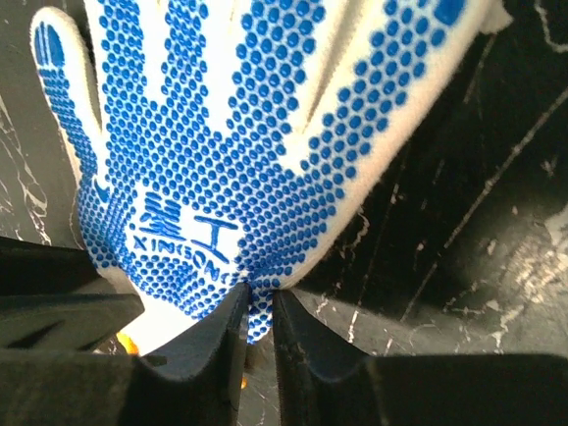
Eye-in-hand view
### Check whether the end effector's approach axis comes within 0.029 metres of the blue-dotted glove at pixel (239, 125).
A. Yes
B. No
B

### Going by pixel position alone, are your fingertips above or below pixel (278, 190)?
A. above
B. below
B

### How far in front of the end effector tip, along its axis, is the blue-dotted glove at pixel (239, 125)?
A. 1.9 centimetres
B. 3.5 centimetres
A

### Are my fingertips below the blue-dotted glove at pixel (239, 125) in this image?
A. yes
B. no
A

